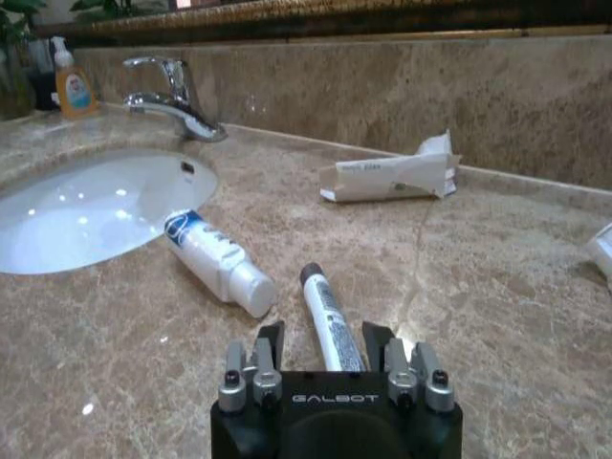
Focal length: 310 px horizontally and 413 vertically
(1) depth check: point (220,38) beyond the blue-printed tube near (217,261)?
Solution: yes
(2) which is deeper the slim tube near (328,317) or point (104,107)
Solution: Point (104,107).
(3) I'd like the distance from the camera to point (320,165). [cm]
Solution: 46 centimetres from the camera.
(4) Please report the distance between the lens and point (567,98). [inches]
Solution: Roughly 13 inches.
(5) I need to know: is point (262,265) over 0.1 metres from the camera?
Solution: yes
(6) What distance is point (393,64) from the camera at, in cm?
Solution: The depth is 43 centimetres.
